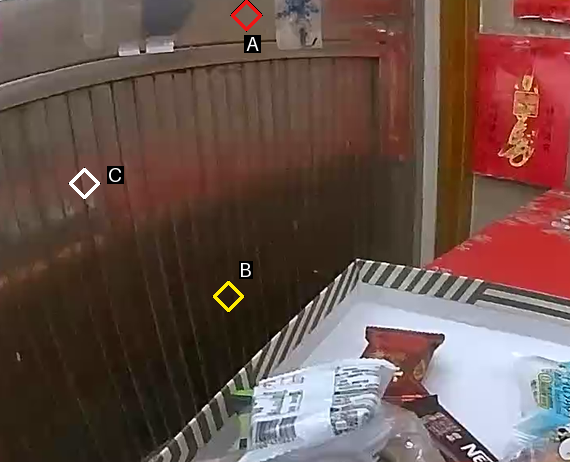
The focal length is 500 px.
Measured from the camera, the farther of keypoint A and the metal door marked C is keypoint A.
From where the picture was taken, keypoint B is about 57.1 cm away.
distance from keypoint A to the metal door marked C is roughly 24.2 cm
